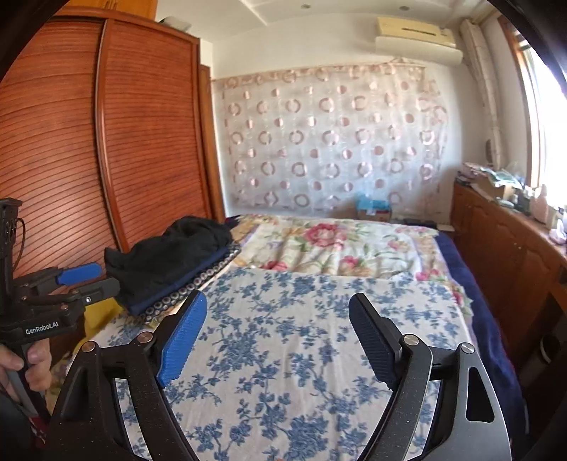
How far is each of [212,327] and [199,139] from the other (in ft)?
3.897

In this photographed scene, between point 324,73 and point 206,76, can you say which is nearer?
point 324,73

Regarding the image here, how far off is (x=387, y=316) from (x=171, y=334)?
347 mm

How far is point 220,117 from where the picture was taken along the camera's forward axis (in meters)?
2.016

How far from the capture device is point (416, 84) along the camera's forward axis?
1289mm

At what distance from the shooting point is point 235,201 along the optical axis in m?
2.379

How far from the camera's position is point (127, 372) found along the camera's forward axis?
0.169 ft

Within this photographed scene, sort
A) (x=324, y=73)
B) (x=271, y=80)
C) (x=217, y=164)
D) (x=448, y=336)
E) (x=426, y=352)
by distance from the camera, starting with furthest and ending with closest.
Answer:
(x=217, y=164) > (x=271, y=80) > (x=324, y=73) > (x=448, y=336) > (x=426, y=352)

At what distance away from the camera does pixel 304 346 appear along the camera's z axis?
11.98 inches

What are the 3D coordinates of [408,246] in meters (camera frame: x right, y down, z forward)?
(0.699, 0.066, 1.020)

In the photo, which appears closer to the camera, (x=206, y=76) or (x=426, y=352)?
(x=426, y=352)

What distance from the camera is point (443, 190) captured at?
1576 millimetres

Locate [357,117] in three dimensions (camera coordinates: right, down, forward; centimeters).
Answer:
(69.7, -102.8, 164.3)

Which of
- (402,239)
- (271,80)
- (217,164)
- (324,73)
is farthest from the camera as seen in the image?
(217,164)

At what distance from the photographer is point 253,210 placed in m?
2.354

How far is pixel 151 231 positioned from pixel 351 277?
3.010 feet

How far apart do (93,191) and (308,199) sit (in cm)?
181.3

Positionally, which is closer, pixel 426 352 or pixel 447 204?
pixel 426 352

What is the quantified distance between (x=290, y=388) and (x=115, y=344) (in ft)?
1.029

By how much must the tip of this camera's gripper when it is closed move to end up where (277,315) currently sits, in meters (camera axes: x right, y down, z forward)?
(-0.002, 0.107, 0.239)

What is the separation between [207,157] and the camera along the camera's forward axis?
1282mm

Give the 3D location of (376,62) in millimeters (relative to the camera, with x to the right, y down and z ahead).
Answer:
(882, -1537, 1344)

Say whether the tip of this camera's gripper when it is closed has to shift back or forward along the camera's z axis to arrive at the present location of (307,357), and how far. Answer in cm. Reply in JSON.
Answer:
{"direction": "forward", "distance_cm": 15.6}

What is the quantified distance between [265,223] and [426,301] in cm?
115.5

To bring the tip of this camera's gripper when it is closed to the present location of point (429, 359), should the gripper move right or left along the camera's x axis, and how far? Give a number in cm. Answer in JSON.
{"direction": "right", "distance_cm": 5.5}

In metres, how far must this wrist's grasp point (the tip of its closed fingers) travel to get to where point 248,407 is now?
0.200

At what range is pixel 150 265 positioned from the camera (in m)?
0.362
